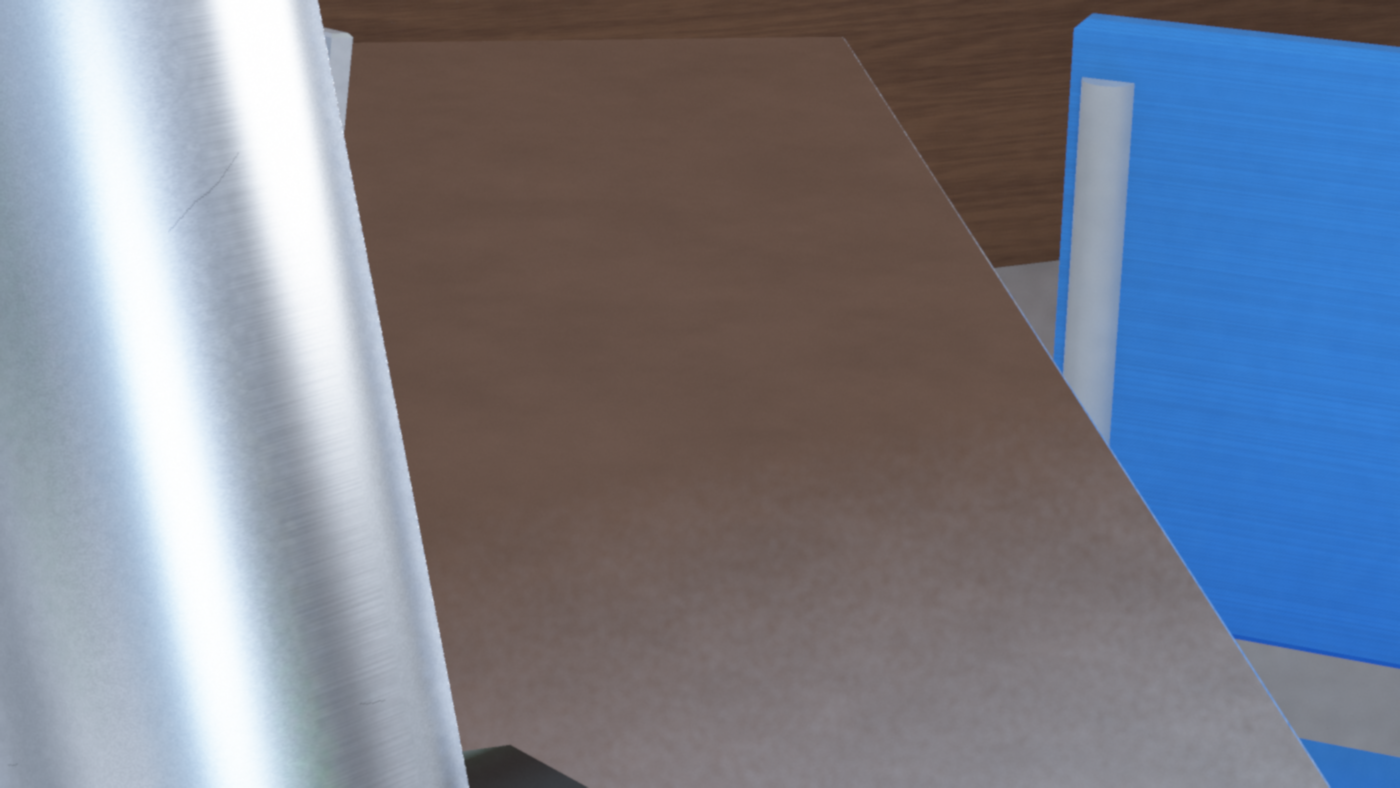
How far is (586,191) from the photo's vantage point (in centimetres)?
142.9

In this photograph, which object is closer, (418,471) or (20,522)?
(20,522)

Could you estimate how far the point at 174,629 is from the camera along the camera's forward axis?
1.461 ft

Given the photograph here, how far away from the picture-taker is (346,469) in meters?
0.46

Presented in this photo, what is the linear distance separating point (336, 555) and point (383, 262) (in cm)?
87.6

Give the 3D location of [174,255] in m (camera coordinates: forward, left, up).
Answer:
(0.440, 0.077, 0.020)

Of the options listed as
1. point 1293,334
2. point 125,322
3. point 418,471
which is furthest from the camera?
point 1293,334

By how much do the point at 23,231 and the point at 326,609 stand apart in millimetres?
72

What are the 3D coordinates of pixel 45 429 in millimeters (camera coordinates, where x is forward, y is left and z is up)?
(442, 96, -5)

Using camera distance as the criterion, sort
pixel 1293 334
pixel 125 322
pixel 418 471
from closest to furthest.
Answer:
pixel 125 322
pixel 418 471
pixel 1293 334

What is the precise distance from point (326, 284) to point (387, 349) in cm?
76.8

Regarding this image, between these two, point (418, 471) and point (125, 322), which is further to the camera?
point (418, 471)

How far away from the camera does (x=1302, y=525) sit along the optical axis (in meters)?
1.60

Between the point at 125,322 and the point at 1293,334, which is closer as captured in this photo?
the point at 125,322

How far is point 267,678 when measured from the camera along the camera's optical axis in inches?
17.72

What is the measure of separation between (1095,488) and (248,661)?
68.1 cm

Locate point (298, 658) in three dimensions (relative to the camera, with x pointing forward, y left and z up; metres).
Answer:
(0.451, 0.060, -0.040)

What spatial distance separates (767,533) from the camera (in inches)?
41.48

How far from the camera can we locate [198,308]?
1.450 feet

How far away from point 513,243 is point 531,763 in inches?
33.50

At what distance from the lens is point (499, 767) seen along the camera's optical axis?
512mm

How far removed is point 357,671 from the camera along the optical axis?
459mm

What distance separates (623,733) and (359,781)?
1.492 ft
